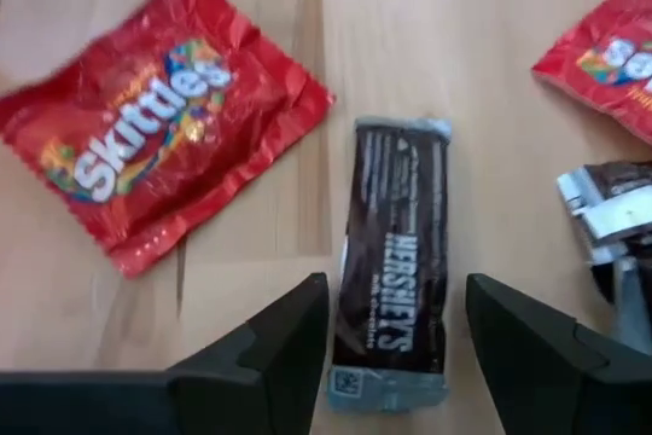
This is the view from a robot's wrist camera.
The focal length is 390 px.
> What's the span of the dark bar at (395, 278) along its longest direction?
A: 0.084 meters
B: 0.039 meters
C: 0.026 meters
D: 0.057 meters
A
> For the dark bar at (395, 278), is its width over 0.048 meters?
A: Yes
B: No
B
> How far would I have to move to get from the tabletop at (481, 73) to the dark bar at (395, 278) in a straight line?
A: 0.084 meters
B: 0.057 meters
A
